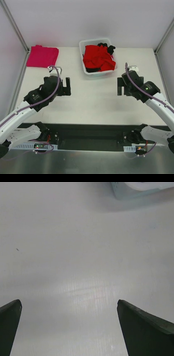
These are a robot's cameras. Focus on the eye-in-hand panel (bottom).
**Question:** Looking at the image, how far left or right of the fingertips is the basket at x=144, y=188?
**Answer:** Close to 12.7 centimeters right.

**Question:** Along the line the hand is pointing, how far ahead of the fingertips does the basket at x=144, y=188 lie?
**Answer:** It's 21.9 centimeters.

